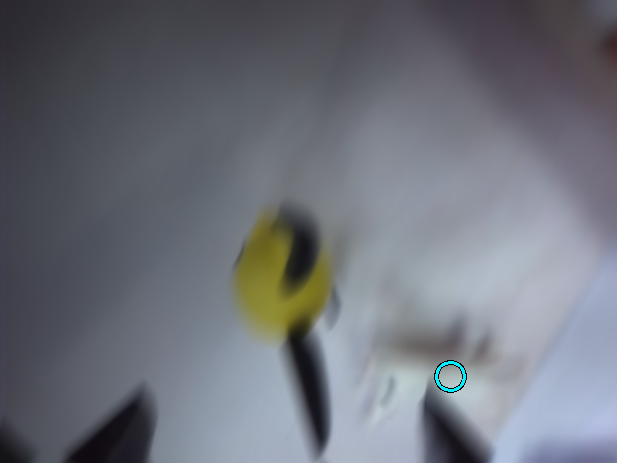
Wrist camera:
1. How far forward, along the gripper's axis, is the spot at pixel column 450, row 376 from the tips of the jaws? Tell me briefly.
The spot at pixel column 450, row 376: 6.4 cm.
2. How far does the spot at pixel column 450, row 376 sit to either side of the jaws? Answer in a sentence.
That's 5.4 cm right.
